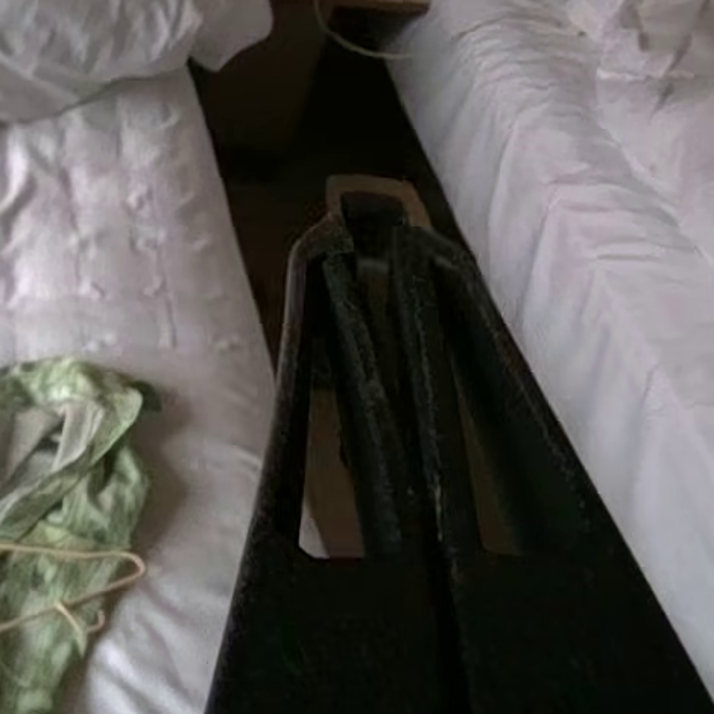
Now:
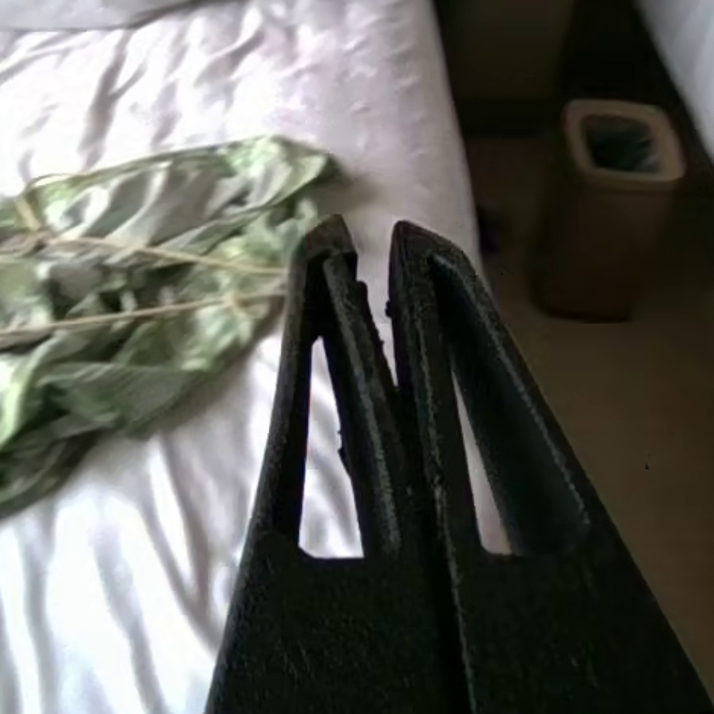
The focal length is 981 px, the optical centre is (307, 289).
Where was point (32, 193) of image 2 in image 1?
out of view
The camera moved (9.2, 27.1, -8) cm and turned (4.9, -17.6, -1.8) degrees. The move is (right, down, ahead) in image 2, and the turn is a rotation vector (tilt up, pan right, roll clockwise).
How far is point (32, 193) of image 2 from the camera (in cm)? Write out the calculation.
In image 1: out of view, so can't triangulate
Estimated depth ≈ 87.8 cm
